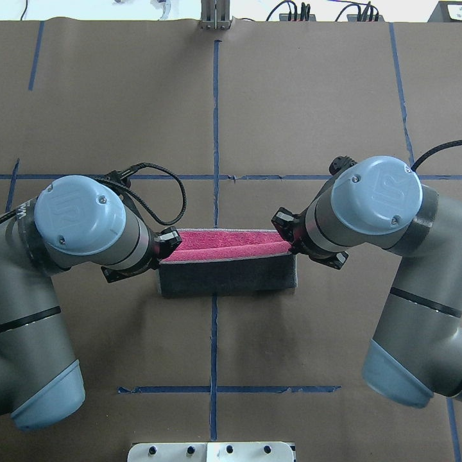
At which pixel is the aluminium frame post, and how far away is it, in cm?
(214, 14), 99.2 cm
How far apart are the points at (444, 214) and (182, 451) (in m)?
0.531
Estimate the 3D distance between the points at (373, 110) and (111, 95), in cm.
56.5
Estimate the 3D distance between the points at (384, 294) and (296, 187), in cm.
26.3
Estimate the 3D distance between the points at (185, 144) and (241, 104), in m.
0.153
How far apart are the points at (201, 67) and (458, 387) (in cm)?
80.0
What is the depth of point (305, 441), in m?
0.731
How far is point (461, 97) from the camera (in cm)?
97.1
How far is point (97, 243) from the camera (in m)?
0.437
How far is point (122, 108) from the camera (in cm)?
95.2
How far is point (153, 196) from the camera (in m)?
0.881
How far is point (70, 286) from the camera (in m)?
0.817
